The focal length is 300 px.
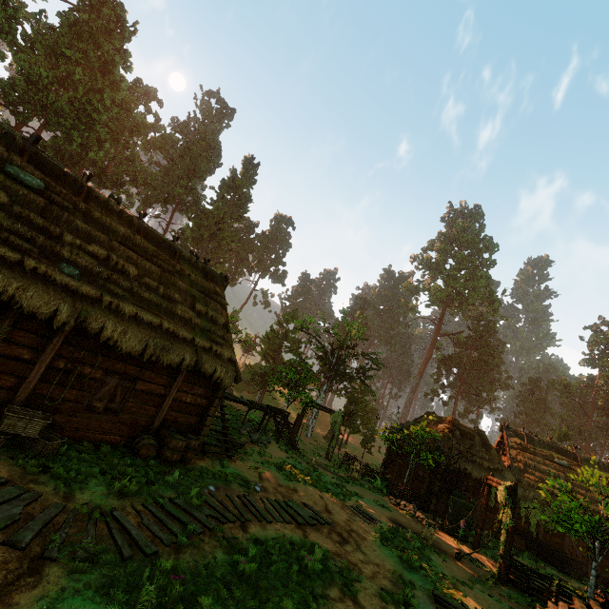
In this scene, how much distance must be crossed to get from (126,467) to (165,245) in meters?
8.87

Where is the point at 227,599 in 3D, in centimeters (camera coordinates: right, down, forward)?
(-138, 533, 549)

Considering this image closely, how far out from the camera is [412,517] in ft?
54.2

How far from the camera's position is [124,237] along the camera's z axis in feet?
38.3

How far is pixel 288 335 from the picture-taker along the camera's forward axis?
41.8 meters

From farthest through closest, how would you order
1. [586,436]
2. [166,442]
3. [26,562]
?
[586,436] > [166,442] > [26,562]

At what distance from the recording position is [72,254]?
9.09 m

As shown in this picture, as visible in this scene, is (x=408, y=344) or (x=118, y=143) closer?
(x=118, y=143)

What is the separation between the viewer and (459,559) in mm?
12586

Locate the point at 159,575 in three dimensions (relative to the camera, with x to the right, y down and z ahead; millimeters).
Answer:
(-2426, 4525, 5090)

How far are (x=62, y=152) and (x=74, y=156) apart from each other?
3225 millimetres

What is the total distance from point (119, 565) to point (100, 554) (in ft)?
1.30

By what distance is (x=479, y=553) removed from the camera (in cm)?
1530

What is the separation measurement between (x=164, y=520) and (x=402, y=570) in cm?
765

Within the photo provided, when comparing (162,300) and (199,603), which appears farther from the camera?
(162,300)

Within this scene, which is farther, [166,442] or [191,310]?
[191,310]

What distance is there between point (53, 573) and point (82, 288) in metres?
6.60

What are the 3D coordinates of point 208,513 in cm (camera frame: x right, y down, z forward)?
(-252, 550, 802)

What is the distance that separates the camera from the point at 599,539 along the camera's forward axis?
1065 cm

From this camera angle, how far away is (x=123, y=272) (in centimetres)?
1066

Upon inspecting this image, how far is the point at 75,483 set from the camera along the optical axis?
6.97 metres

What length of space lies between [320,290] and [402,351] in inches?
935

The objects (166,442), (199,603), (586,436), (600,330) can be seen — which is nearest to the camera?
(199,603)
